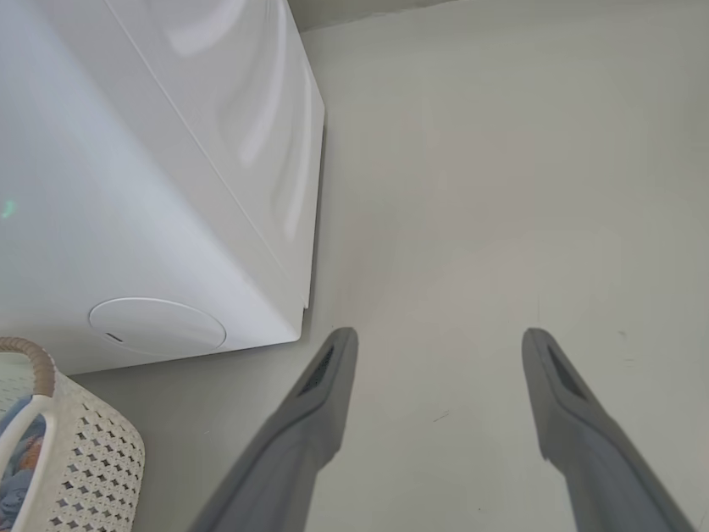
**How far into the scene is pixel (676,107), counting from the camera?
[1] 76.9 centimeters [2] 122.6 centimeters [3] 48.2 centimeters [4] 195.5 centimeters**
3

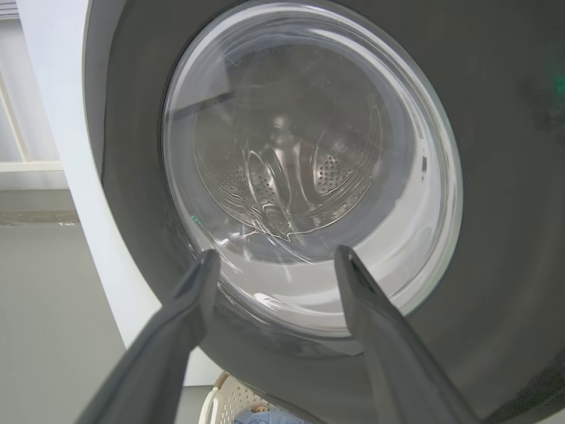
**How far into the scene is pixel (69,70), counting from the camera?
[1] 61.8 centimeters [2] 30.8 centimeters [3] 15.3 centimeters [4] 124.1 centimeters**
2

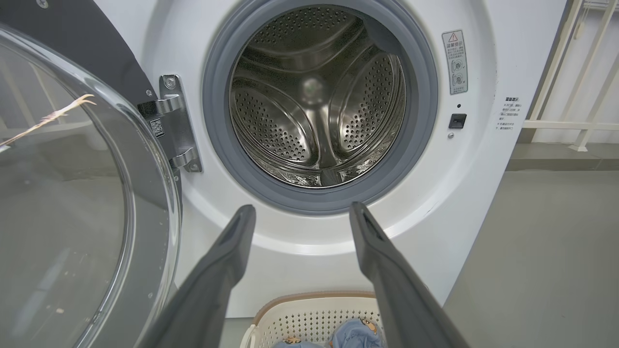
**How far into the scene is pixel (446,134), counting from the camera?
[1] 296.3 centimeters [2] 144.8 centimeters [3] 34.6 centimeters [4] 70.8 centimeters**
3

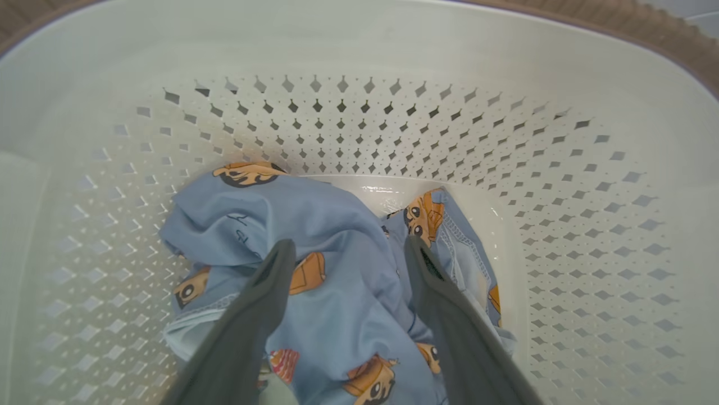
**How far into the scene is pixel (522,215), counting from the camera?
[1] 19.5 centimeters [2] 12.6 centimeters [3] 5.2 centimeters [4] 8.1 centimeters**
1

